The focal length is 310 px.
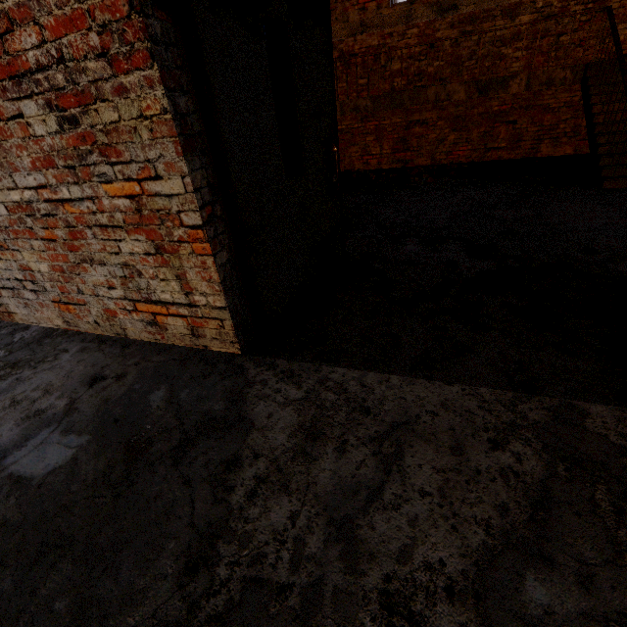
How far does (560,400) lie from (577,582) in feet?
2.92

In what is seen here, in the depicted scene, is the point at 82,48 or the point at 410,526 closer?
the point at 410,526

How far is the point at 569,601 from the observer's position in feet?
3.36

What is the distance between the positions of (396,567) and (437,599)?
15 centimetres

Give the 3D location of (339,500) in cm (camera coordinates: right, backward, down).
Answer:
(11, -138, 82)

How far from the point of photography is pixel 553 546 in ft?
3.79

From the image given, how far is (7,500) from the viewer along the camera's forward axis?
156cm

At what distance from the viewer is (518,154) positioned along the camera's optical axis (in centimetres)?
832

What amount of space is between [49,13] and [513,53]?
960 cm

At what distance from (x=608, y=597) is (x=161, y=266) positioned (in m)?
2.63

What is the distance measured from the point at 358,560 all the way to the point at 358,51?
10.6 meters

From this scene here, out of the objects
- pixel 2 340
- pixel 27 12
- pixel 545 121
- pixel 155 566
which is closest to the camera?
pixel 155 566

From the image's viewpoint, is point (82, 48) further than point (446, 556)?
Yes

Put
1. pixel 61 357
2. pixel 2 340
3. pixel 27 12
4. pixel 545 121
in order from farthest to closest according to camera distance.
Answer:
1. pixel 545 121
2. pixel 2 340
3. pixel 61 357
4. pixel 27 12

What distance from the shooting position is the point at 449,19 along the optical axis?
743 centimetres

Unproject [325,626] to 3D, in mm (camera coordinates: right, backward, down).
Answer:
(41, -1039, 1037)

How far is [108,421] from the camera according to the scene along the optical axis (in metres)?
1.93

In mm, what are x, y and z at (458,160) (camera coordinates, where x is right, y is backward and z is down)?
(4069, -8828, -4318)

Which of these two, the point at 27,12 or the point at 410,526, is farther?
the point at 27,12

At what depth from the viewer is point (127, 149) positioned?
5.77 ft

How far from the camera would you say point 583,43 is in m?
6.95

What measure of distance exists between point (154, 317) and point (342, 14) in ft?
31.7

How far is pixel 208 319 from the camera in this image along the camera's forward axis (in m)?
2.29
